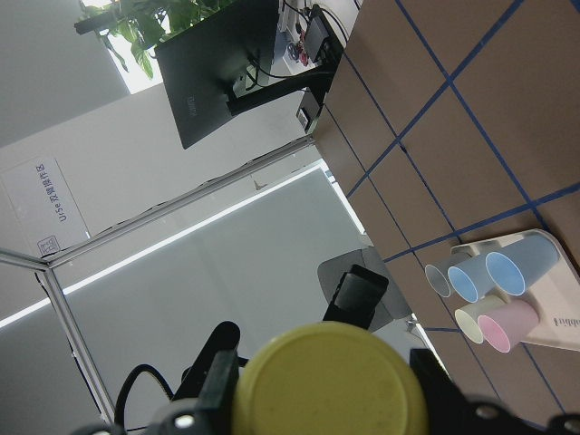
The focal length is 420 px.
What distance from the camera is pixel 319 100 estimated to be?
1233 mm

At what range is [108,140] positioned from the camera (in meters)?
2.57

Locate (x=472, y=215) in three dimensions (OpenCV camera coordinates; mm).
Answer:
(348, -5, 813)

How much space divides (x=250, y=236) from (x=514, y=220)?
2.00m

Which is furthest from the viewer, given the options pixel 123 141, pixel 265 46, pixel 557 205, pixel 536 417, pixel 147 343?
pixel 123 141

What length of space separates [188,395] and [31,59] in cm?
298.7

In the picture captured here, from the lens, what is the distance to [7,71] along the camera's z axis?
2552mm

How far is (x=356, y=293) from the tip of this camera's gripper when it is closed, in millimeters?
101

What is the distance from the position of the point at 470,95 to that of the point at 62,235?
237.4 centimetres

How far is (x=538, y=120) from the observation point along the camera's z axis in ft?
1.89

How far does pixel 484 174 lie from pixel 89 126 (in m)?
2.46

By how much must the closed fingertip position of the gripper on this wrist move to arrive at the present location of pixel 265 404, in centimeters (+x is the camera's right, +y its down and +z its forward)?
(-1.9, -0.5, -4.2)

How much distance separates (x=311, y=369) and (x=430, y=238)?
0.94 m

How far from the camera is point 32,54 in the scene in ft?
8.53

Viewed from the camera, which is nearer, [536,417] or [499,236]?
[499,236]

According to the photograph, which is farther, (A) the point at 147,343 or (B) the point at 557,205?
(A) the point at 147,343

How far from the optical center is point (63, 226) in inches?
95.01

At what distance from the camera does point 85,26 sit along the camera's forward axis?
2565mm

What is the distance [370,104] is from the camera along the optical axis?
3.179 feet

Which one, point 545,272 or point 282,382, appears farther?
point 545,272

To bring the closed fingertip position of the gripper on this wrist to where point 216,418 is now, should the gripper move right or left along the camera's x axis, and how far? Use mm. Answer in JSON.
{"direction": "left", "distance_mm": 32}

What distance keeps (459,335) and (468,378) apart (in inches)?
6.68

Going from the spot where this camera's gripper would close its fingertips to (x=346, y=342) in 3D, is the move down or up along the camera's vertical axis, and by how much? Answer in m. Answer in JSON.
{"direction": "up", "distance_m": 0.020}

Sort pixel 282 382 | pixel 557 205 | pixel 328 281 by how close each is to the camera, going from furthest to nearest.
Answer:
1. pixel 328 281
2. pixel 557 205
3. pixel 282 382

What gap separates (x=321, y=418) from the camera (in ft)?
0.38

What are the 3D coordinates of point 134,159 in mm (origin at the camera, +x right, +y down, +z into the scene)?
(-960, -358, 2573)

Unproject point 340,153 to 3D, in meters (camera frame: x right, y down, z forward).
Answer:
(0.145, -0.191, 1.260)
